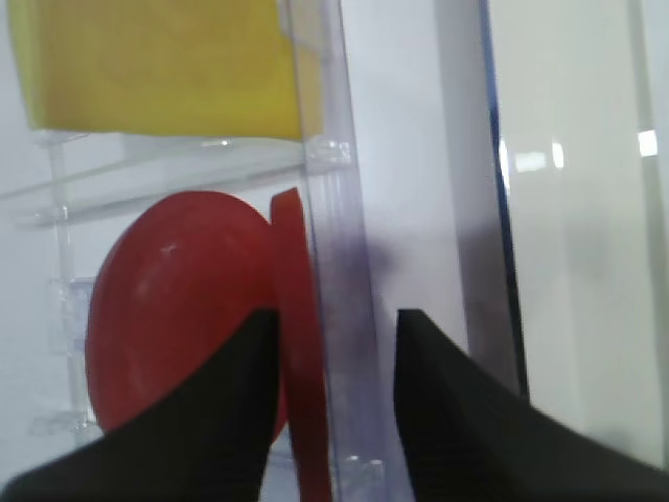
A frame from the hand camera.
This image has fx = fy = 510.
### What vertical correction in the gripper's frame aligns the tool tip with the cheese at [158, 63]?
Up by 0.060 m

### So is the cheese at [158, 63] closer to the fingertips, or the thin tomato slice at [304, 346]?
The thin tomato slice

